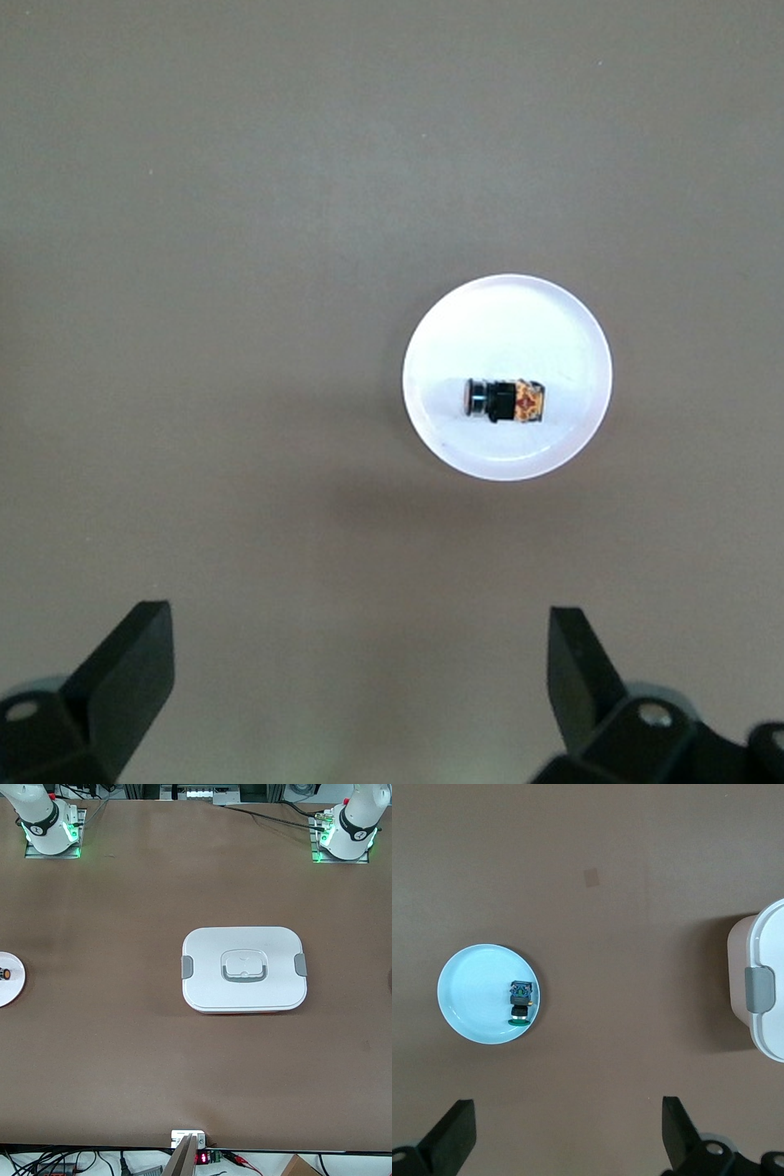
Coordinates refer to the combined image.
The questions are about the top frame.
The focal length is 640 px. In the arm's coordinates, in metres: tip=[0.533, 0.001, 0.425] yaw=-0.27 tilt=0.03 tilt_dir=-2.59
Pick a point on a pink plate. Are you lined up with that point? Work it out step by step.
Pink plate: pixel (438, 345)
Spot straight below the gripper: (402, 390)
Offset right in the image ≈ 0.033 m
Offset up in the image ≈ 0.038 m
Image right, in the arm's axes = (cos(yaw), sin(yaw)) = (cos(-0.27), sin(-0.27)) = (0.964, -0.267)
Image up, in the arm's axes = (-sin(yaw), cos(yaw)) = (0.267, 0.964)
Move = offset right × image right + offset up × image up = 0.033 × (0.964, -0.267) + 0.038 × (0.267, 0.964) = (0.042, 0.028) m
Target = tip + move = (0.533, 0.001) + (0.042, 0.028) = (0.575, 0.029) m
Length of the move = √(0.042² + 0.028²) = 0.050 m
Lined up (within 0.02 m)? 0.050 ≥ 0.02, so no
